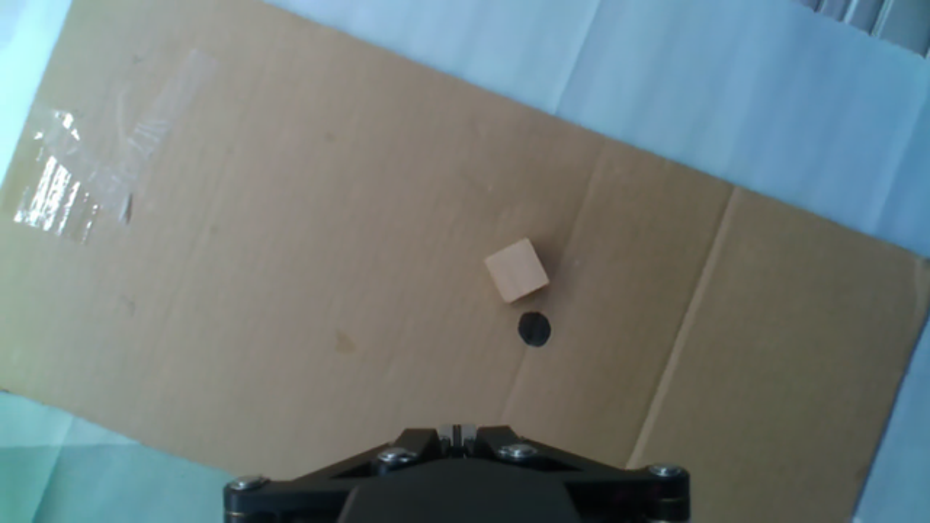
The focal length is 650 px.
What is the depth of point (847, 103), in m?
0.417
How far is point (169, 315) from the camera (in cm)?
41.0
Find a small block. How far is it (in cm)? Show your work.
Position in the image: (518, 273)
Edges: (506, 249), (528, 294)
Size in pixels = √((528 − 506)² + (294 − 249)²) = 50 px
Actual size ≈ 3.0 cm
Distance from the camera = focal length × actual size / size in pixels = 650 × 3.0 / 50 = 39.0 cm
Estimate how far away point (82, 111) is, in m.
0.407
